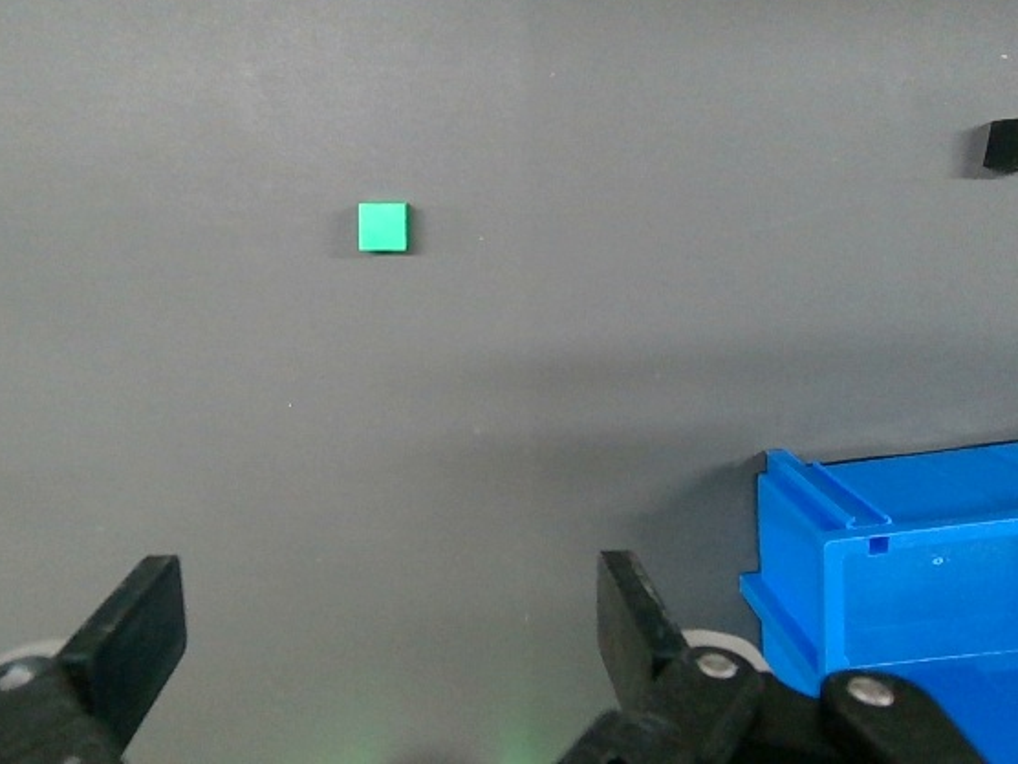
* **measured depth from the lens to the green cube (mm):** 534
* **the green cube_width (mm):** 36
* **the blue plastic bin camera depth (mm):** 626
